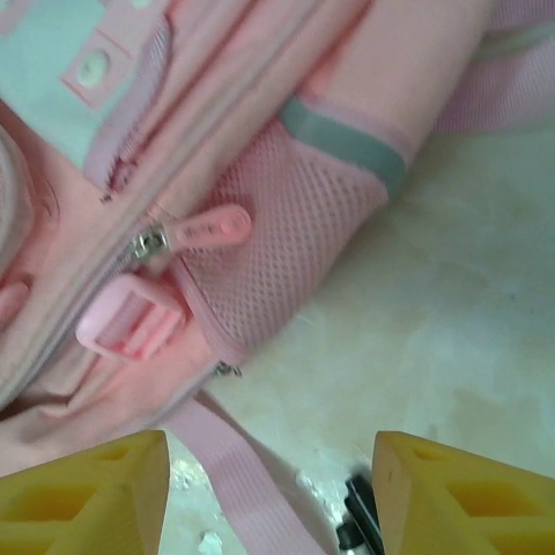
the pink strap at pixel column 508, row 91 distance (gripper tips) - 16.4 cm
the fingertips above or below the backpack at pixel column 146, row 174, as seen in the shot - below
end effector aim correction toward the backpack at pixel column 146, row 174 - 4.3 cm to the left, 3.7 cm up
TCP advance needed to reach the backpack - 9.1 cm
